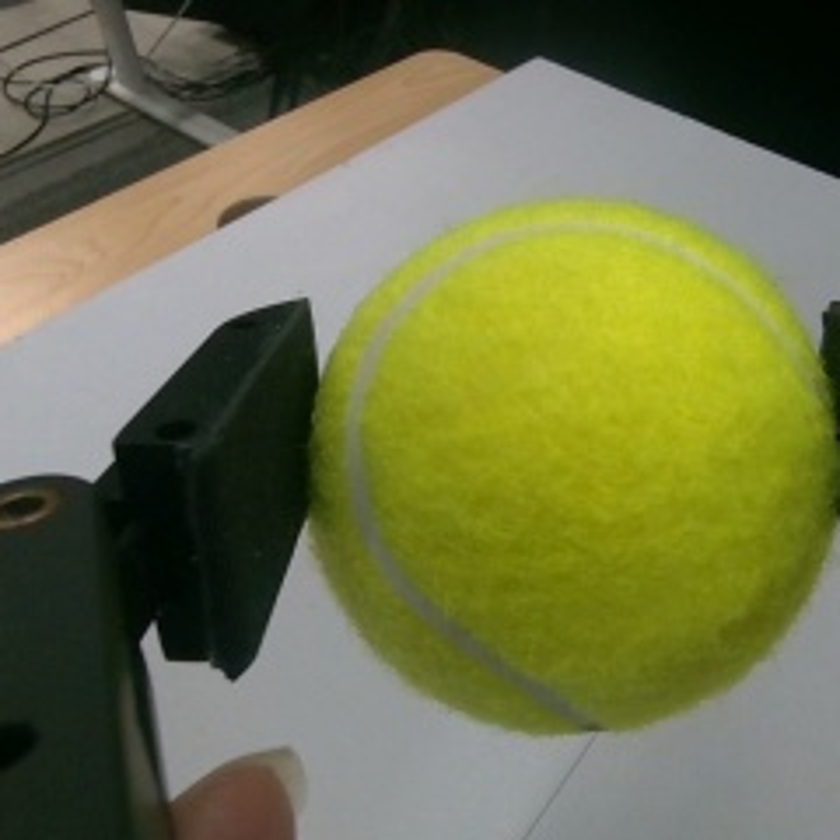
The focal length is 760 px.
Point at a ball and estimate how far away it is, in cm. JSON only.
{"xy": [572, 467], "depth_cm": 8.4}
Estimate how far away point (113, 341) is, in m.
0.341
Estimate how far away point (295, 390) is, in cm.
10.0
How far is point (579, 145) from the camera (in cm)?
48.2
